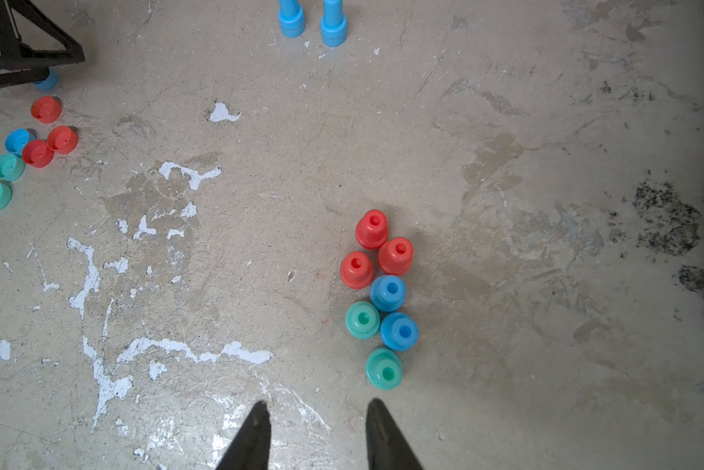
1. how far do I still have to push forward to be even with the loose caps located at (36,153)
0.234 meters
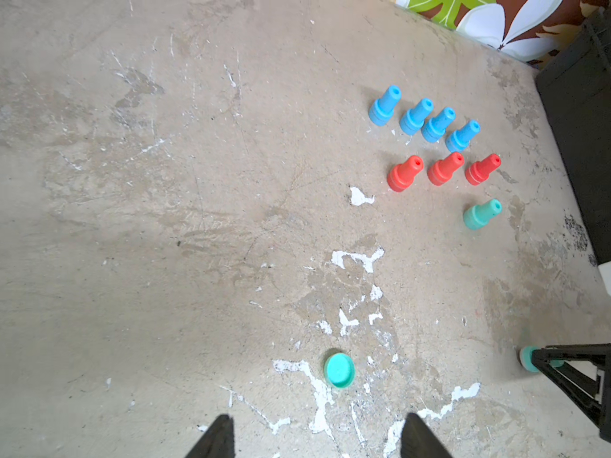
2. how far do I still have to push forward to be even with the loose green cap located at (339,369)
0.125 meters
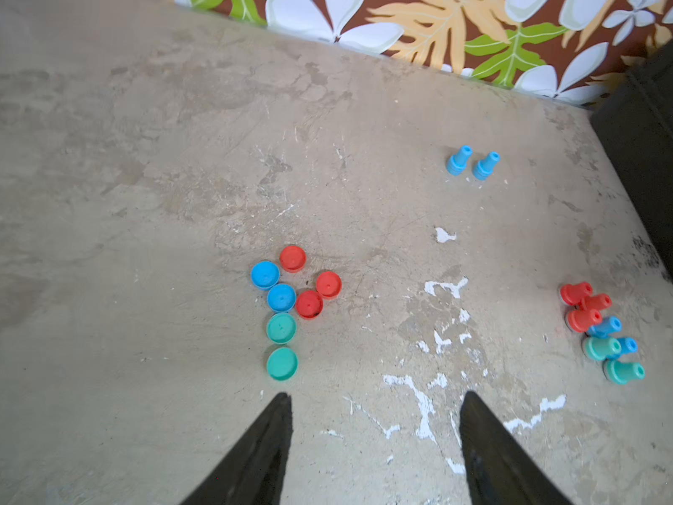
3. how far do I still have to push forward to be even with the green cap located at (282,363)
0.117 meters
